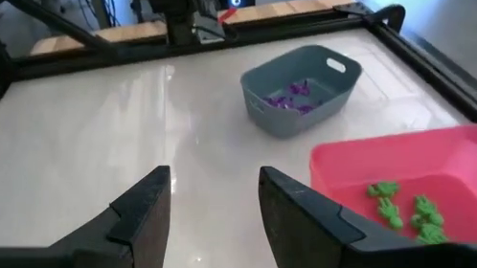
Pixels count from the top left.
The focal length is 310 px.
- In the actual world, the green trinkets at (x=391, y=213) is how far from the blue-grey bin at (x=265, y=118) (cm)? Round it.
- 18 cm
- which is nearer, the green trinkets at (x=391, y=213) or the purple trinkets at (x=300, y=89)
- the green trinkets
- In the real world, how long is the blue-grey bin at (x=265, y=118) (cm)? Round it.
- 17 cm
